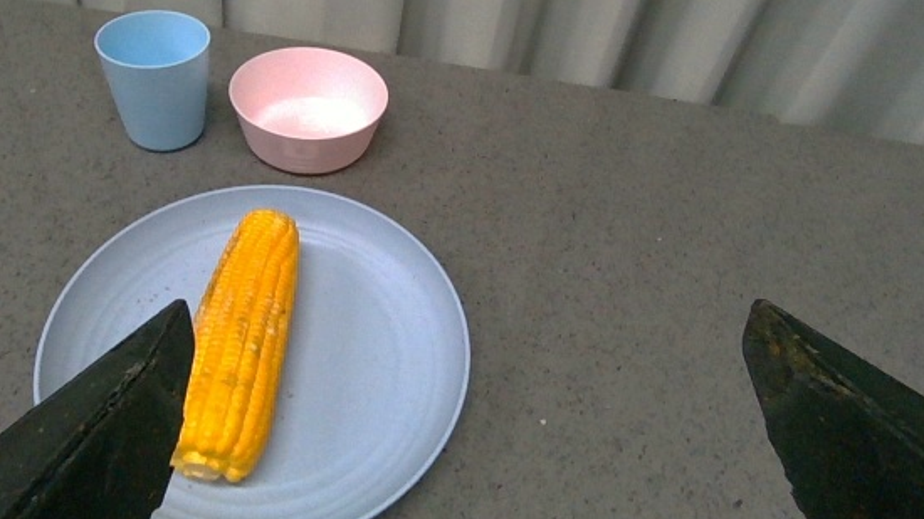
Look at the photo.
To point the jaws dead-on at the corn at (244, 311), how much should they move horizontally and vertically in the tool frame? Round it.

left by 9 centimeters, then down by 16 centimeters

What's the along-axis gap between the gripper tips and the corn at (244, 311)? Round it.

18 centimeters

